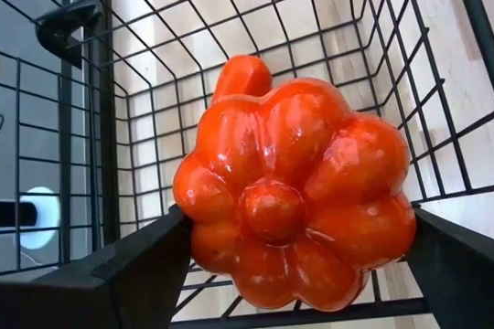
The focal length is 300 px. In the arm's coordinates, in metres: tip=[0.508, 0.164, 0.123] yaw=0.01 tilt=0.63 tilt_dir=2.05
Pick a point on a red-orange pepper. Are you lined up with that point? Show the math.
Red-orange pepper: pixel (288, 181)
Where the gripper would land, going straight down: (299, 219)
Gap right in the picture: about 0.004 m
Gap up in the picture: about 0.010 m
Picture right, in the arm's axes = (cos(yaw), sin(yaw)) = (cos(0.01), sin(0.01)) = (1.000, 0.010)
Picture up, in the arm's axes = (-sin(yaw), cos(yaw)) = (-0.010, 1.000)
Move = gap right * picture right + gap up * picture up = 0.004 * (1.000, 0.010) + 0.010 * (-0.010, 1.000) = (0.004, 0.010) m
Goal = tip + move = (0.508, 0.164) + (0.004, 0.010) = (0.512, 0.174) m
Length of the move = sqrt(0.004^2 + 0.010^2) = 0.011 m
Lined up (within 0.02 m)? 0.011 < 0.02, so yes
